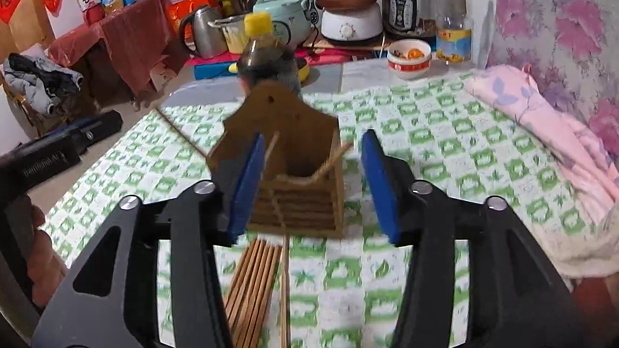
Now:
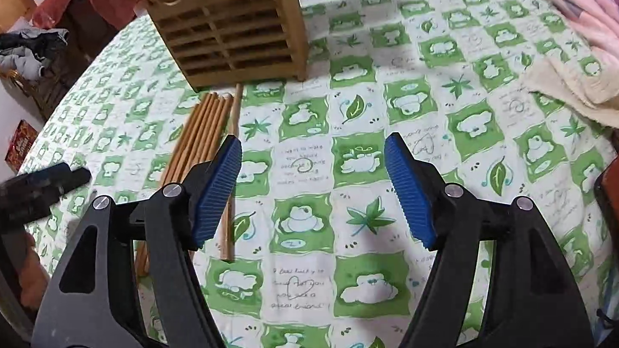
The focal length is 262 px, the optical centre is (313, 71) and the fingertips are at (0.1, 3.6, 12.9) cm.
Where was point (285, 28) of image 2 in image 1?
[335, 211]
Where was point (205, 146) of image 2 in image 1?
[260, 286]
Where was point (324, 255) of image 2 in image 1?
out of view
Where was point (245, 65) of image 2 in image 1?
[294, 226]
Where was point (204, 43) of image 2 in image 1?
[262, 208]
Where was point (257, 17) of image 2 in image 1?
[314, 203]
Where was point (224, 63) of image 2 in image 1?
[276, 222]
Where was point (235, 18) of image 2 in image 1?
[294, 199]
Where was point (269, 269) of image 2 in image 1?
out of view
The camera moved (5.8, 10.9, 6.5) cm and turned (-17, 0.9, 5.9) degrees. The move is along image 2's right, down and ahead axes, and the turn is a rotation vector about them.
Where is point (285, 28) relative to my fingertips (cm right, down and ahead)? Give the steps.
Match in image 1: (335, 211)
Lens distortion: too large to triangulate
Depth by eye: about 23.0 cm
Right of the camera = (x - centre x) * depth / focal length = (285 - 313) * 23.0 / 262 = -2.5 cm
Down from the camera = (y - centre y) * depth / focal length = (28 - 71) * 23.0 / 262 = -3.8 cm
Offset = (right, down, depth) - fingertips = (-2.5, -3.8, 23.0) - (0.1, 3.6, 12.9) = (-2.6, -7.4, 10.1) cm
Between the fingers? no
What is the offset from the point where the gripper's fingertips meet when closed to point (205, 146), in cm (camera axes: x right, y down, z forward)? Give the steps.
Match in image 1: (260, 286)
Lens distortion: significant, but it mostly cancels in the depth
Corrected for the turn = (260, 286) rotated by (17, -0.9, -5.9) degrees = (280, 183)
Disparity in x = 280 - 205 = 75 px
Pixels from centre = 280 - 313 = -33 px
Depth = (focal length * move right - pixels from centre * move ahead) / disparity = (262 * 5.8 - (-33) * 6.5) / 75 = (1519.6 - (-214.5)) / 75 = 1734.1 / 75 = 23.1 cm
Right of the camera: about -10.5 cm
Down from the camera: about 7.2 cm
Offset = (right, down, depth) - fingertips = (-10.5, 7.2, 23.1) - (0.1, 3.6, 12.9) = (-10.6, 3.6, 10.2) cm
Between the fingers? no
